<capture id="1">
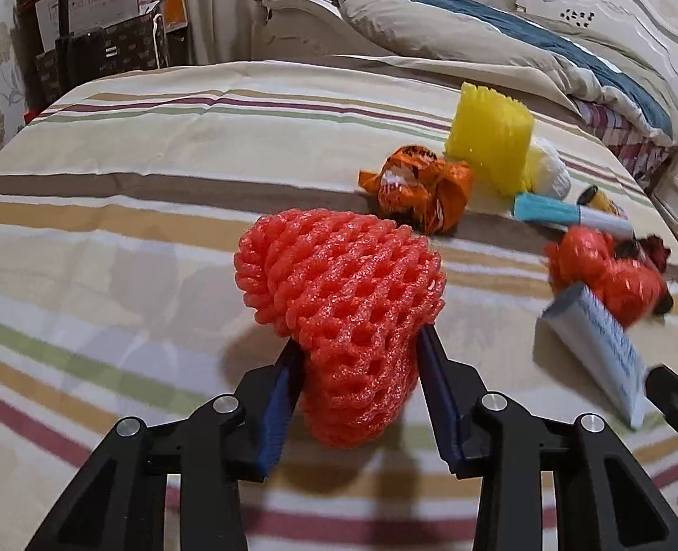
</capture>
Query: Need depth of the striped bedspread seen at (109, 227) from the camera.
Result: Looks like 7.0 inches.
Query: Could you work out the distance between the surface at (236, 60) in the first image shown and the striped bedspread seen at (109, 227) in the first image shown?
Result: About 74.6 inches, straight-line.
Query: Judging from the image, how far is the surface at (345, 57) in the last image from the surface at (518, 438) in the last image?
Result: Roughly 17.5 inches.
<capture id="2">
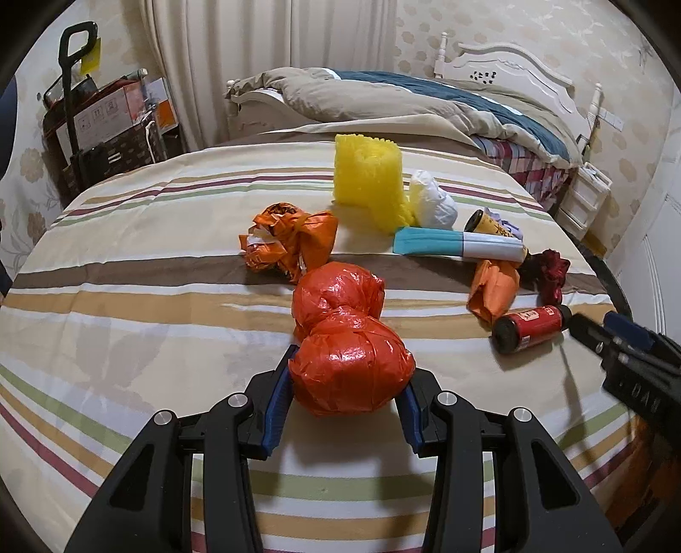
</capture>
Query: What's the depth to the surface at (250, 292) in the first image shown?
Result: The camera is 4.4 inches from the surface at (250, 292) in the first image shown.
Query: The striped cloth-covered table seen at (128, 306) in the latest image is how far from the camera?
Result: The depth is 5.6 inches.
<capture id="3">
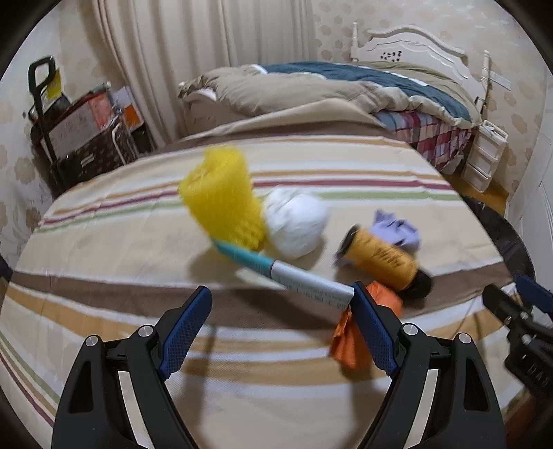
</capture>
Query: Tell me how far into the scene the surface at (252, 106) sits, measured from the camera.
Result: Looks like 17.6 inches.
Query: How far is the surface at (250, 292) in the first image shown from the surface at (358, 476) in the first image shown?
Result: They're about 3.1 inches apart.
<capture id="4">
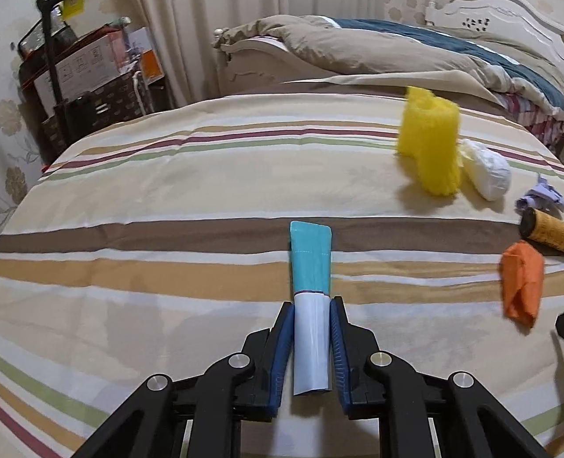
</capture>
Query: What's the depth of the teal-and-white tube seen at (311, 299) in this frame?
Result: The teal-and-white tube seen at (311, 299) sits about 4.6 inches away.
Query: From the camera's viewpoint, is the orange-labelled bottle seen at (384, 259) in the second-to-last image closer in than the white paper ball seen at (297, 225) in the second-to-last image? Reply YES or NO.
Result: YES.
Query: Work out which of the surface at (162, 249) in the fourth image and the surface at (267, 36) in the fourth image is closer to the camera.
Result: I'd say the surface at (162, 249) in the fourth image.
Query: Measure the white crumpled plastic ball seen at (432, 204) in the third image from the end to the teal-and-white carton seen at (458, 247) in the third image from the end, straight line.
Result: Around 1.6 inches.
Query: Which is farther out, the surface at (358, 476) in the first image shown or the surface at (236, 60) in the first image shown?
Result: It would be the surface at (236, 60) in the first image shown.
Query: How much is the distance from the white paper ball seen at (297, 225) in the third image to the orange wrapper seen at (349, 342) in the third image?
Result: Somewhere around 3.2 inches.
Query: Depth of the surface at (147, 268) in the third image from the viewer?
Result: Looks like 6.3 inches.
